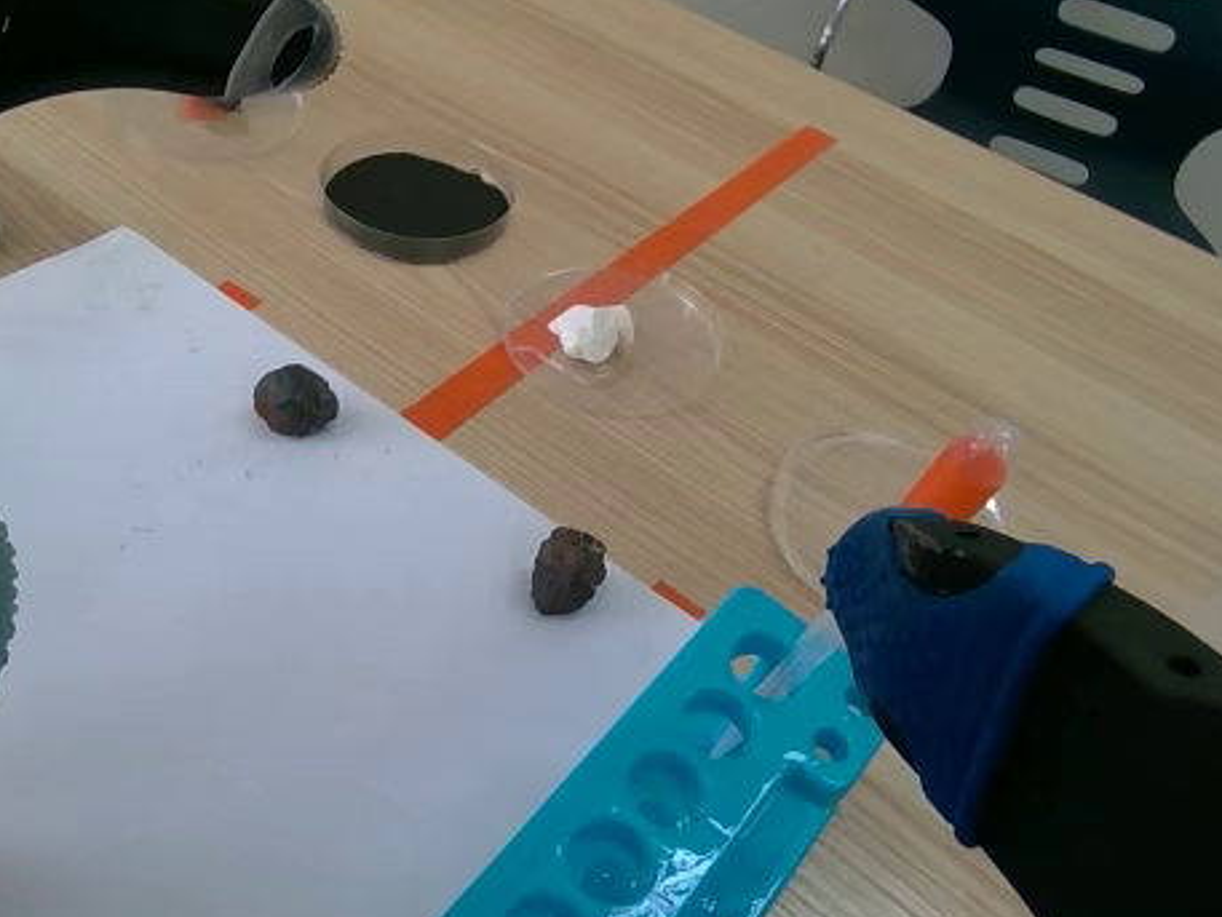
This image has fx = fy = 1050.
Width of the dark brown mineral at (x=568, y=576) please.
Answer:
2.2 cm
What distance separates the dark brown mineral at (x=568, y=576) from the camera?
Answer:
33.3 cm
